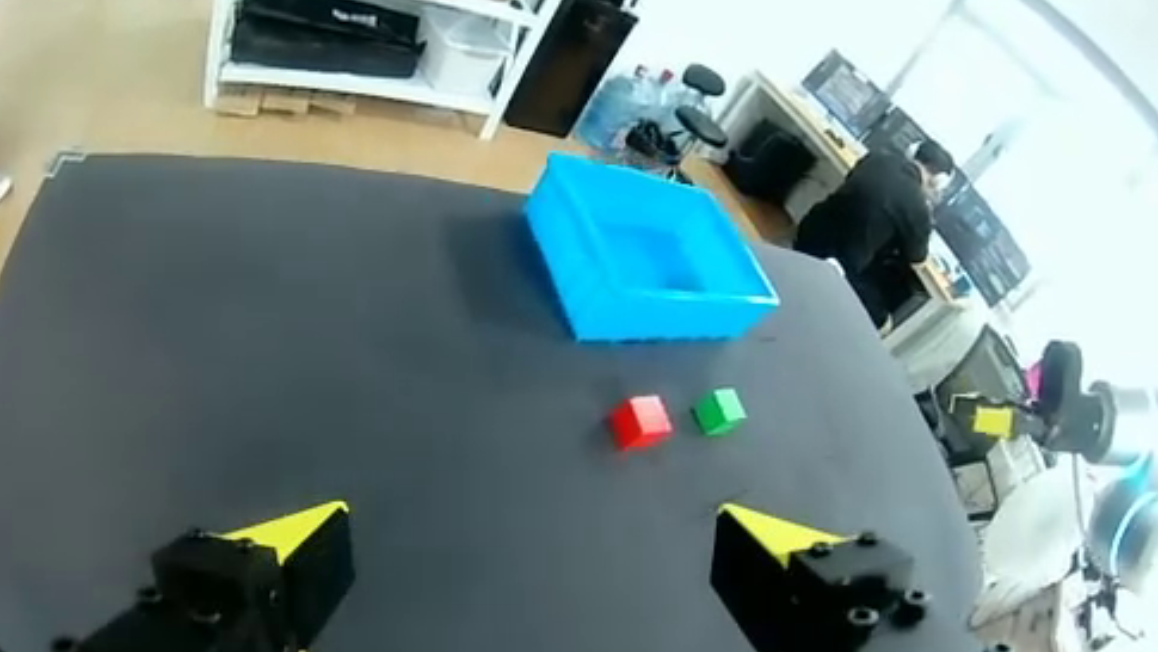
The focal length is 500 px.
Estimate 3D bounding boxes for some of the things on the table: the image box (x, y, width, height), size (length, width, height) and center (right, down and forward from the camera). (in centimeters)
- red cube: [609, 394, 64, 57], [3.4, 2.7, 2.8], [4.5, 7.5, 37.1] cm

